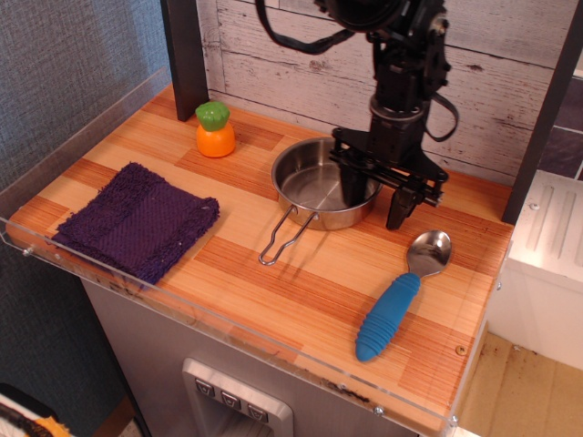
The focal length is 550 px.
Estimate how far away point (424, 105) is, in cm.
42.3
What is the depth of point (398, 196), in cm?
44.4
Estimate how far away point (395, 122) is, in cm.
40.2
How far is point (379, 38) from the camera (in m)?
0.303
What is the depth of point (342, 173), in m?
0.470
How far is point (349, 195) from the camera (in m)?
0.481
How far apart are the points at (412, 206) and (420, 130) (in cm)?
6.1
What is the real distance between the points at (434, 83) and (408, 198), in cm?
9.2
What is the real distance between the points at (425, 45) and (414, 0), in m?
0.066
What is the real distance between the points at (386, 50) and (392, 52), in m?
0.011
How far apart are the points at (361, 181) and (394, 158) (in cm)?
6.0
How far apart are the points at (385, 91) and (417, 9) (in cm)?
7.4
